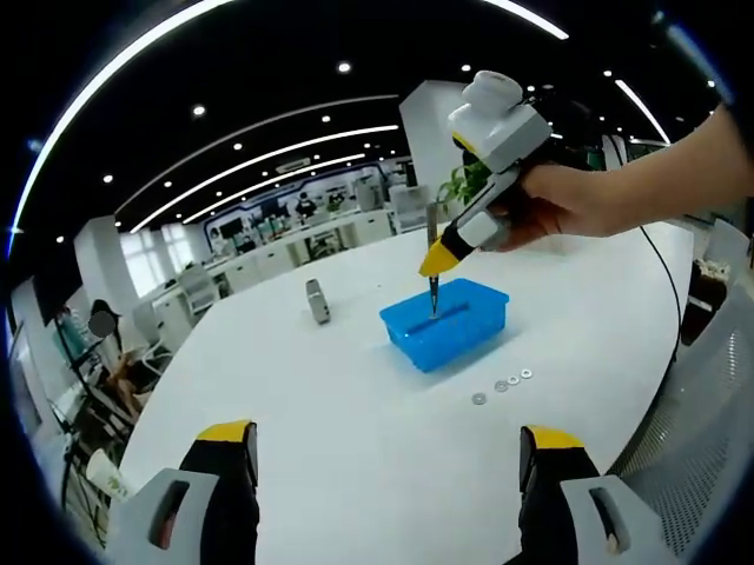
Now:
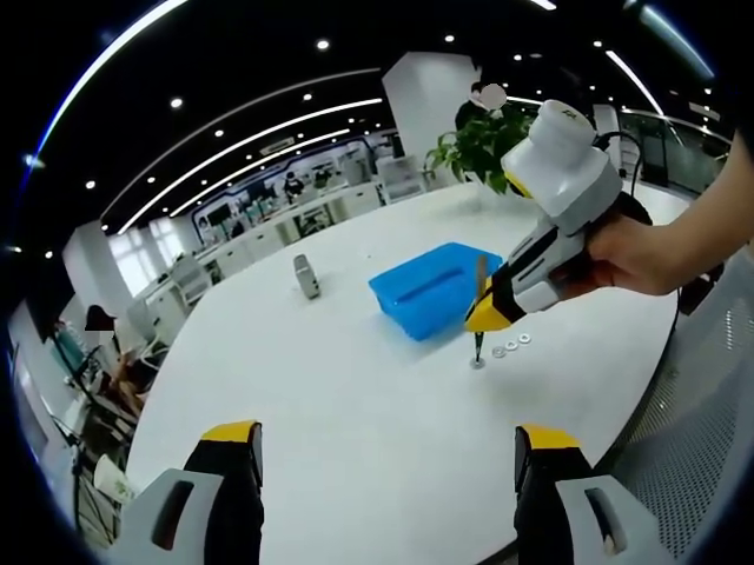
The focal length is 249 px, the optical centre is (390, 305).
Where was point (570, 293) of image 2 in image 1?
moved
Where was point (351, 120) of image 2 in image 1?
[367, 145]
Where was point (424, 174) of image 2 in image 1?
[436, 205]
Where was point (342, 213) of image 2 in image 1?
[352, 239]
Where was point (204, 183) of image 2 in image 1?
[219, 194]
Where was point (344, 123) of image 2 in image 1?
[360, 147]
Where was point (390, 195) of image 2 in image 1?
[401, 224]
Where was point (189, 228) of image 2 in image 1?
[200, 238]
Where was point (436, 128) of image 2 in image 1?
[449, 160]
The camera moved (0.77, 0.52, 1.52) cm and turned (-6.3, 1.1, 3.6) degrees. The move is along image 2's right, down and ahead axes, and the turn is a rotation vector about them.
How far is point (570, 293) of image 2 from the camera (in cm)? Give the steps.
In image 1: it moved, so can't triangulate
Depth by eye ≈ 16.0 cm
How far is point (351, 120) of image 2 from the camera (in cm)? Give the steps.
In image 1: (367, 145)
Lens distortion: too large to triangulate
Depth by eye ≈ 415.5 cm
